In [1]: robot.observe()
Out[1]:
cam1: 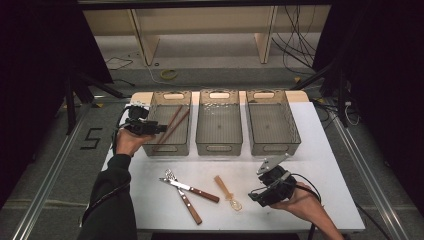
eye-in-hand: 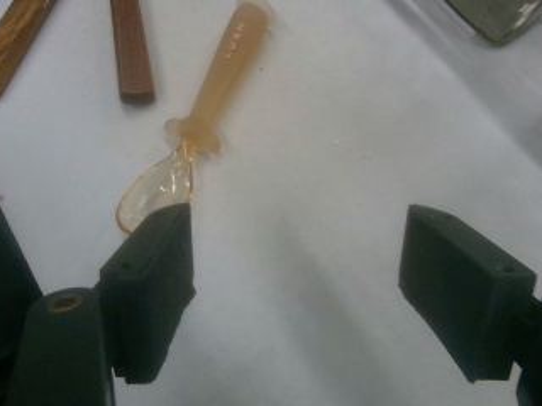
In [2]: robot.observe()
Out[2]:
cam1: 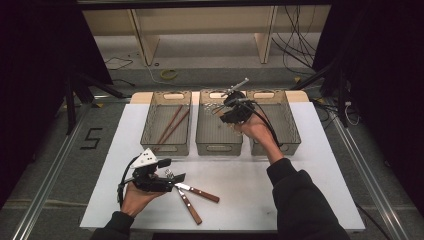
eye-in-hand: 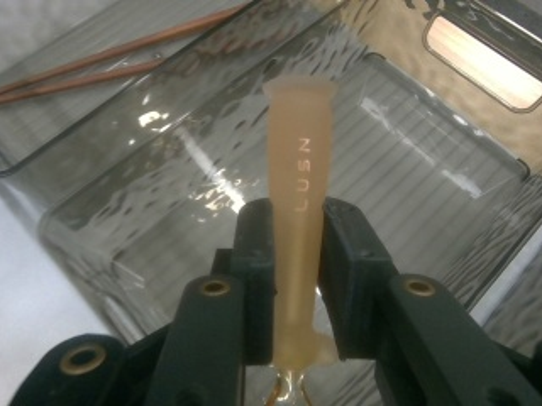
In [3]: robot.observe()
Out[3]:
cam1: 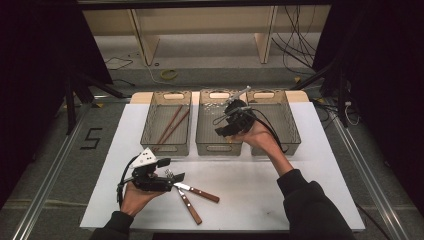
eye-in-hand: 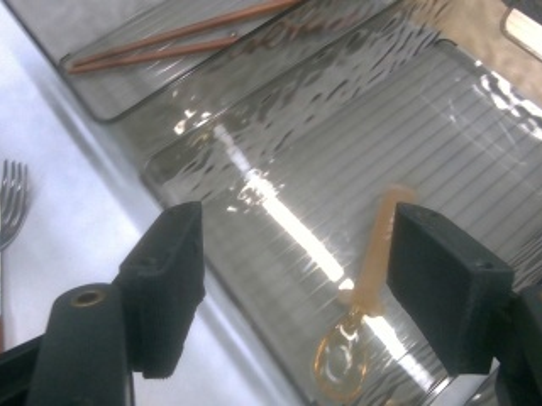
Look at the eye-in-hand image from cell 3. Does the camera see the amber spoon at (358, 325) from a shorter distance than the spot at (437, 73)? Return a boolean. true
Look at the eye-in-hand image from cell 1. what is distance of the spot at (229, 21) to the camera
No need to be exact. about 0.18 m
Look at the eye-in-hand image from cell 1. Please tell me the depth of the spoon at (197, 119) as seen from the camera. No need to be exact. about 0.17 m
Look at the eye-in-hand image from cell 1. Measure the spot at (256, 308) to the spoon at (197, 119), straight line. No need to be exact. about 0.09 m
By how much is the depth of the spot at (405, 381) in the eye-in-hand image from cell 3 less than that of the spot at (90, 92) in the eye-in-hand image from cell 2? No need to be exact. 0.07 m
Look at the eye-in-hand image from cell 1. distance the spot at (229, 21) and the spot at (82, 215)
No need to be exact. about 0.12 m
